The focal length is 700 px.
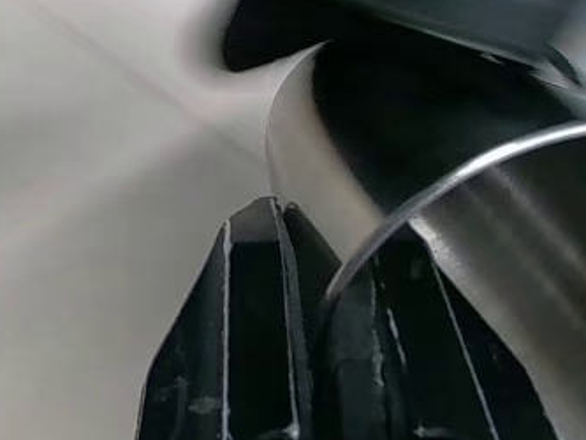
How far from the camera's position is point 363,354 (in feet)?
0.218

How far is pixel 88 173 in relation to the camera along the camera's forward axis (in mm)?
201

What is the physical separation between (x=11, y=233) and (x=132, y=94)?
8.8 centimetres

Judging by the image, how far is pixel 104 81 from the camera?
0.242 m

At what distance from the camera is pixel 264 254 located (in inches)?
2.86

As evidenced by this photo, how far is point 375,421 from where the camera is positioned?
64mm

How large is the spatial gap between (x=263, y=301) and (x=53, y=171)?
0.480 feet

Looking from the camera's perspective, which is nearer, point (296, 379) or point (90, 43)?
point (296, 379)

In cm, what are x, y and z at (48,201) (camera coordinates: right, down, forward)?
(-6.8, -0.5, 18.5)

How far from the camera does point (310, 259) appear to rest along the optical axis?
0.075 meters

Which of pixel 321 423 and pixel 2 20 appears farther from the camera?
pixel 2 20

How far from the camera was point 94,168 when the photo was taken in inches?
8.04

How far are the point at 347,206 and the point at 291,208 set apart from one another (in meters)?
0.012

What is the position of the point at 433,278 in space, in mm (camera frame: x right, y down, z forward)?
(14, 6, 71)

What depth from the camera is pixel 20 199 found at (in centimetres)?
18.1

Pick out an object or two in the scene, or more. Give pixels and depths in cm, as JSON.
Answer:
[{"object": "metal cup", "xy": [548, 289], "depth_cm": 12.9}]
